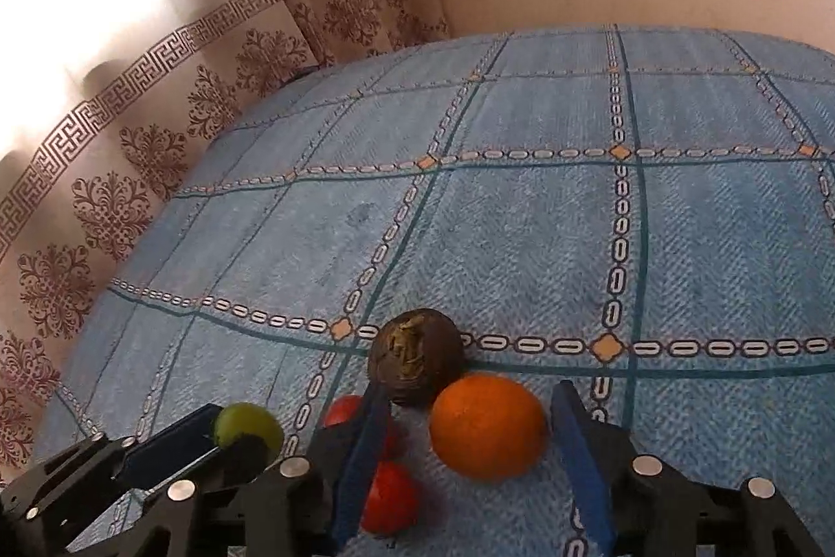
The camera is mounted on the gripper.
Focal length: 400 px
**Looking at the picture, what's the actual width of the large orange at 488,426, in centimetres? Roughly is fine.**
4 centimetres.

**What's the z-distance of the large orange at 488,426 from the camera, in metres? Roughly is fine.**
0.11 metres.

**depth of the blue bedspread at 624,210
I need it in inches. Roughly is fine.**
7 inches.

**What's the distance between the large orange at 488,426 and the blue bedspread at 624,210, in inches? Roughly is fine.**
5 inches.

